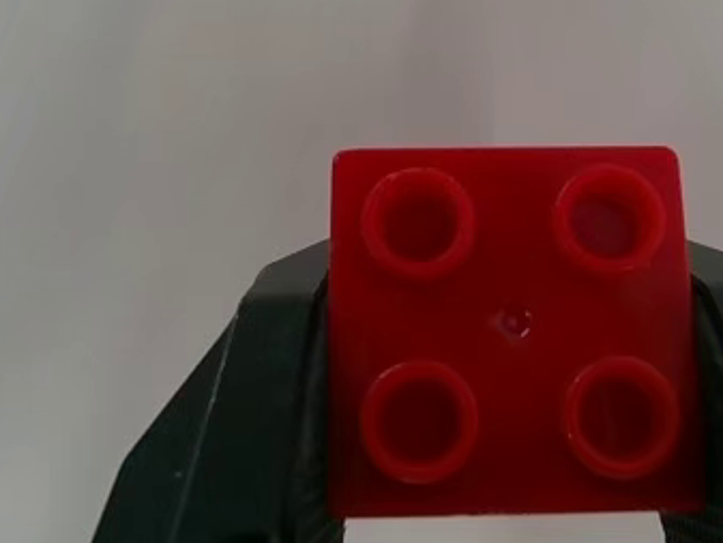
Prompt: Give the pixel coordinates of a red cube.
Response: (511, 329)

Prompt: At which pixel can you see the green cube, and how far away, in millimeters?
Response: No green cube in this image

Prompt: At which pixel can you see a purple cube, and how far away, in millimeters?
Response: Purple cube not found

